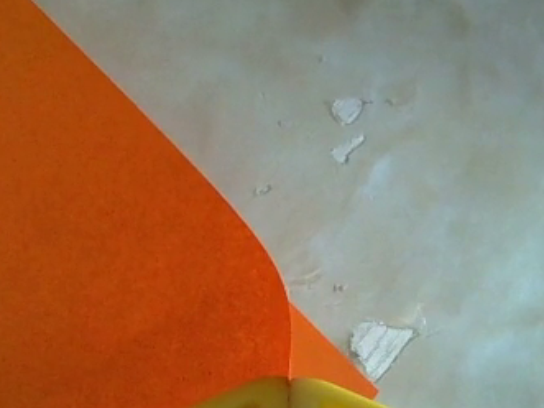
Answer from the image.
Along the viewing direction, how far away is the surface at (252, 229)? Answer: 14.2 centimetres
Along the viewing direction, how far away is the surface at (449, 242)? Answer: 16.5 centimetres
Along the viewing direction, how far away is the surface at (350, 341)? Answer: 15.0 centimetres
Along the viewing direction, how far away is the surface at (273, 198)? Answer: 14.9 centimetres
